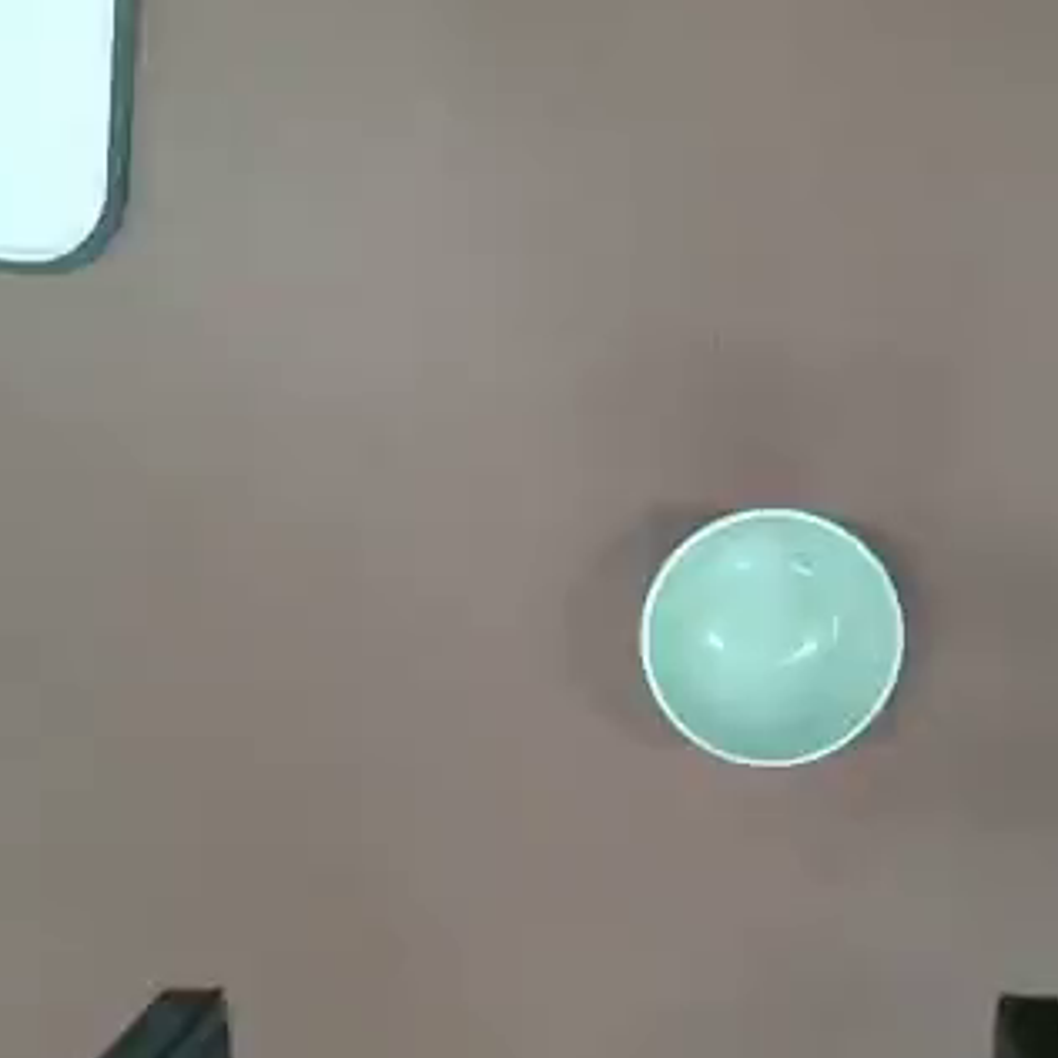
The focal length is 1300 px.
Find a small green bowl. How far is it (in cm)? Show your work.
Location: (768, 627)
Edges: (641, 637), (902, 637)
Apparent size = 902 - 641 = 261 px
Physical size ~ 12.3 cm
Distance = focal length * physical size / apparent size = 1300 * 12.3 / 261 = 61.3 cm
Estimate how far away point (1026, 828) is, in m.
0.67
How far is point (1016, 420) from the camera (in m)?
0.64
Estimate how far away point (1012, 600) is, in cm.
64.8
